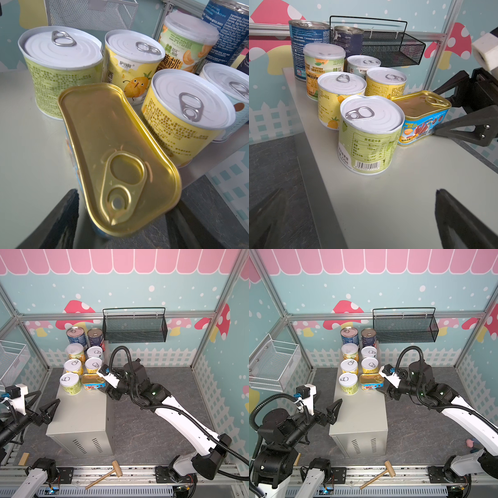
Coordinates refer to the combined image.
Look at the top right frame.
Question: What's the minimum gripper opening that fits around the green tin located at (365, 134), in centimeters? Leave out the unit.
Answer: 6.6

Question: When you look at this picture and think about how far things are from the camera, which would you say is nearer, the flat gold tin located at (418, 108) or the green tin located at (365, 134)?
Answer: green tin

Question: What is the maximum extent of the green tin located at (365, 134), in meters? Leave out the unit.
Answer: 0.093

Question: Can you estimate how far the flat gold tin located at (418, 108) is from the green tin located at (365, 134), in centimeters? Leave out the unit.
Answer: 11.4

